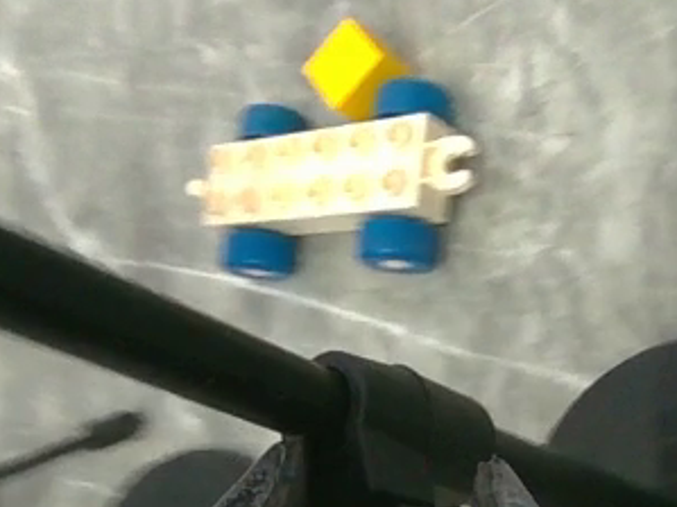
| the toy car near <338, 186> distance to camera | 0.336 metres |
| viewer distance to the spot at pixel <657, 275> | 0.285 metres |
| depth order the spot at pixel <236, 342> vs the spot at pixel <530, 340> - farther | The spot at pixel <530, 340> |
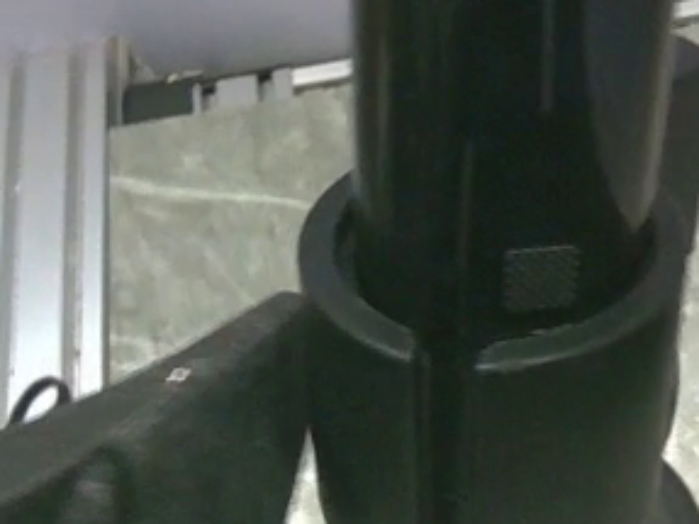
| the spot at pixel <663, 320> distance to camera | 0.121 metres |
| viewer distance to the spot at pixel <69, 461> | 0.094 metres |
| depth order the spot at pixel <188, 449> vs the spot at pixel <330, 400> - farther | The spot at pixel <330, 400> |
